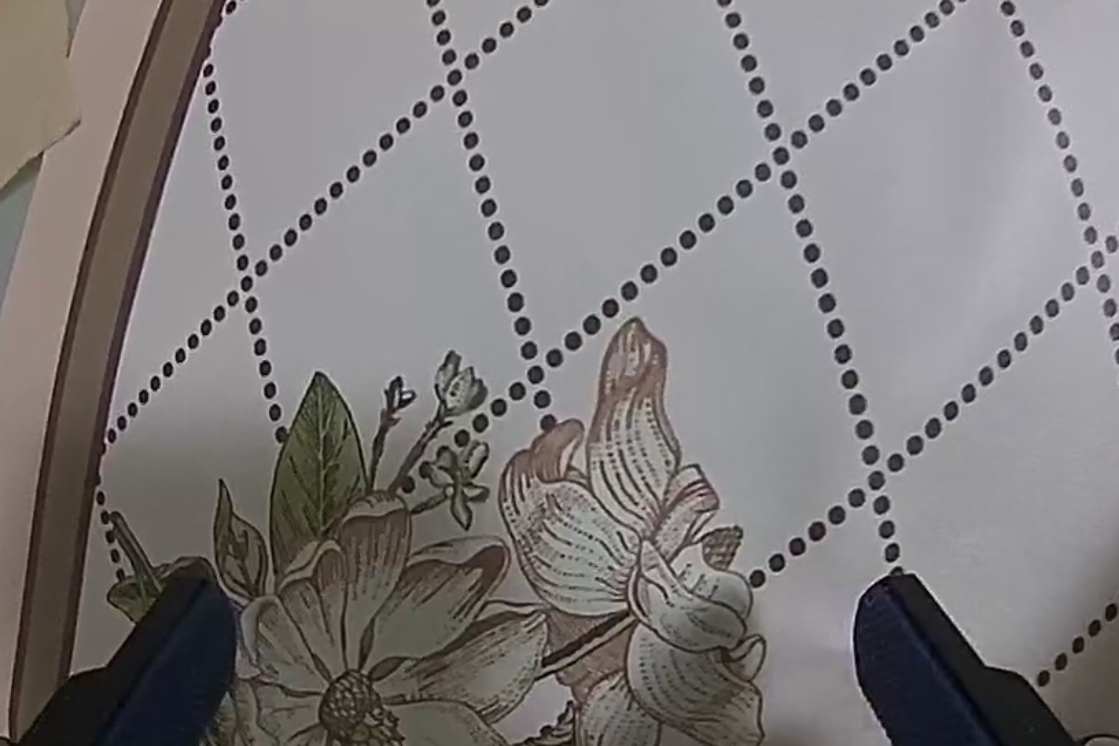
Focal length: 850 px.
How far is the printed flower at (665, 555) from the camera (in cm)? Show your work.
Physical span ~ 4.0 cm
Edge pixels: (540, 597), (736, 532)
Span in pixels = sqrt((736 - 540)**2 + (597 - 532)**2) = 206 px
Depth = focal length * physical span / span in pixels = 850 * 4.0 / 206 = 16.5 cm
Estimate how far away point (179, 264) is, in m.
0.18
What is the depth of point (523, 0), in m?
0.17
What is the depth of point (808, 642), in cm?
14.9
